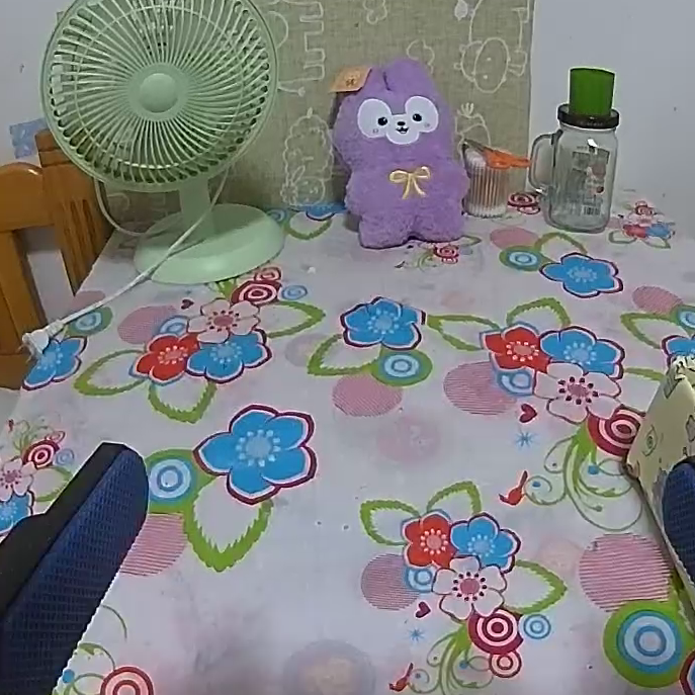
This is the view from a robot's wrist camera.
- A tray lid slides in from the camera's right side. Which is hidden first: the green lid located at (588, 83) or the green desk fan located at (161, 60)?
= the green lid
- Suppose the green desk fan located at (161, 60) gets bumped rightward in the photo. Does that move it toward the centre?
= yes
- Would swinging the camera left bring the green lid located at (588, 83) closer to the middle of the image?
= no
